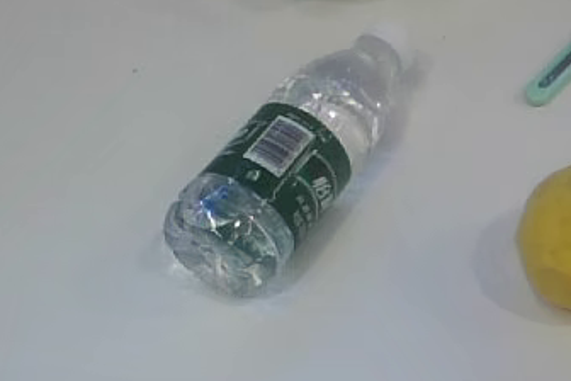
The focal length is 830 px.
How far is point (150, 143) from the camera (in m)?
0.492
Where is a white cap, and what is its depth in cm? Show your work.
Position in the image: (391, 33)
Opposite edges: (377, 23), (413, 58)
Size in the image = √((413 − 377)² + (58 − 23)²) = 50 px
Real size ≈ 2.7 cm
Distance = focal length × real size ÷ size in the image = 830 × 2.7 ÷ 50 = 44.8 cm
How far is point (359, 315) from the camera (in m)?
0.405
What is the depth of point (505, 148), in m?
0.461
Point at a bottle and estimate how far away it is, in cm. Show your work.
Position in the image: (237, 223)
Opposite edges: (256, 114), (340, 193)
Size in the image = √((340 − 256)² + (193 − 114)²) = 115 px
Real size ≈ 5.7 cm
Distance = focal length × real size ÷ size in the image = 830 × 5.7 ÷ 115 = 41.1 cm
